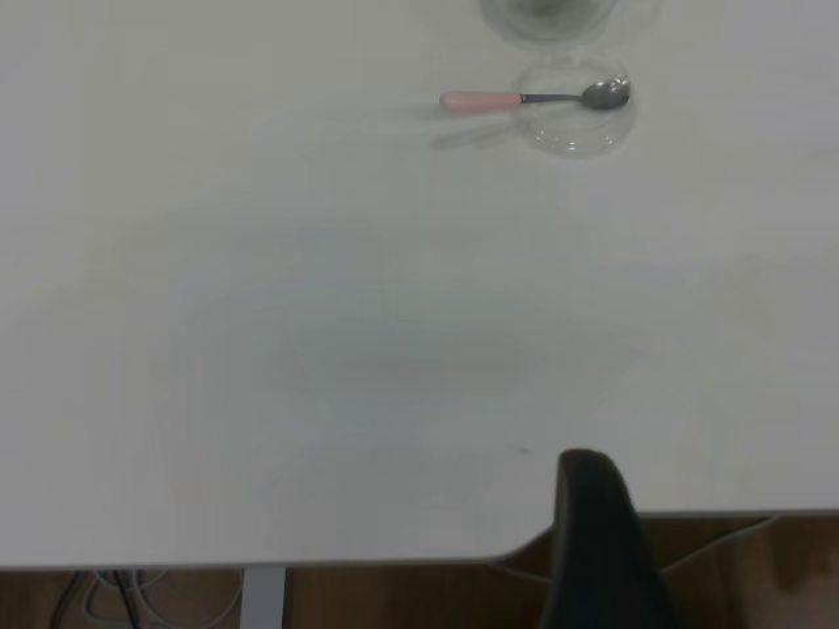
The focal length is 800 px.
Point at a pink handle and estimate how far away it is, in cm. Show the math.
Position in the image: (452, 101)
Edge pixels: (439, 102), (519, 102)
Apparent size = 519 - 439 = 80 px
Real size ~ 5.6 cm
Distance = focal length * real size / apparent size = 800 * 5.6 / 80 = 56.0 cm
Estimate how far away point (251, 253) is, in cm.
52.6
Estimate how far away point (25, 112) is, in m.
0.573
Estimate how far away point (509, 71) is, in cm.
58.6
